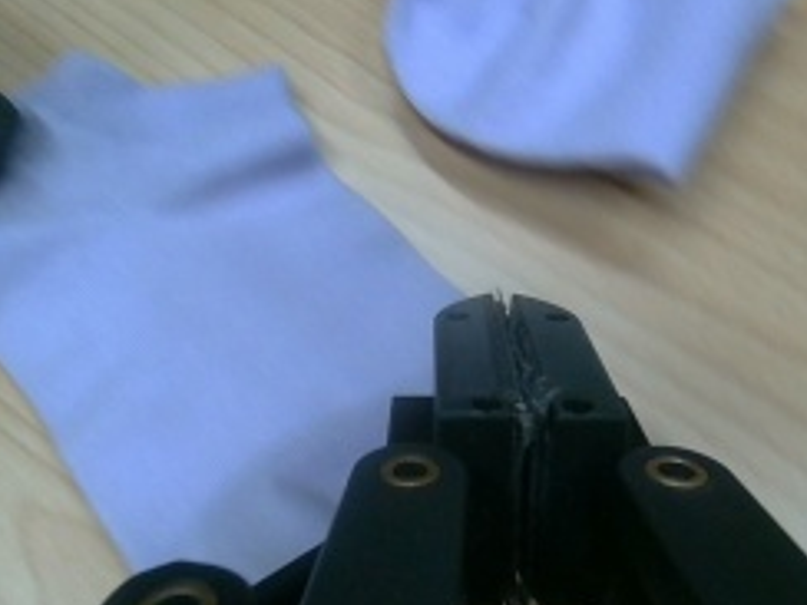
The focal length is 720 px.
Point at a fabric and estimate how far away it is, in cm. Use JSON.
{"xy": [200, 302], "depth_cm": 15.4}
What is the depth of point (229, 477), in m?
0.137
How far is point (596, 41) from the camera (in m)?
0.165
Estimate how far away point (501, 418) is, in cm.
7.7
